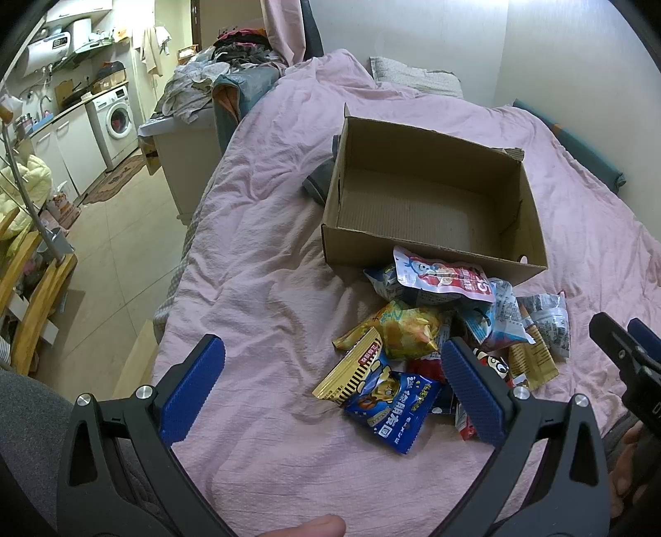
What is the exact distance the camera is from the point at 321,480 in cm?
15.6

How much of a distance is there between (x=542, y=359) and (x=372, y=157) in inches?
14.68

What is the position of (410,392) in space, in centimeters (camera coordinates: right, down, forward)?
(7.0, 11.4, 20.1)

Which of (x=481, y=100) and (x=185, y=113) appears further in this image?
(x=481, y=100)

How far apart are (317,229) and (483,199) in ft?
0.961

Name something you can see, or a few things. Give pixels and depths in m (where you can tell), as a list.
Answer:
- yellow bag (407, 331): 0.202 m
- pink pouch (446, 277): 0.224 m
- clothes-covered stand (194, 99): 0.591 m
- washing machine (116, 120)
- blue packet (393, 403): 0.189 m

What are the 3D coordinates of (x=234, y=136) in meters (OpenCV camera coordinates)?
(-0.198, -0.260, 0.441)

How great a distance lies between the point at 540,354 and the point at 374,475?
0.230 meters

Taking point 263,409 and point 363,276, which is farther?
point 363,276

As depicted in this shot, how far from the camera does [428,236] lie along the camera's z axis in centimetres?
35.2

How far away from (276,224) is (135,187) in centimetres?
177.6

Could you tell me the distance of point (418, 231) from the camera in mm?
355

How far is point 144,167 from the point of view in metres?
1.597

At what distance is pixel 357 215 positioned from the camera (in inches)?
14.42

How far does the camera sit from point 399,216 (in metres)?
0.366

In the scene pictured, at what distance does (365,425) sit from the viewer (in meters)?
0.190

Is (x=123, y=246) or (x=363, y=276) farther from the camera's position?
(x=123, y=246)

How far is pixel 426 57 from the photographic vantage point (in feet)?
3.878
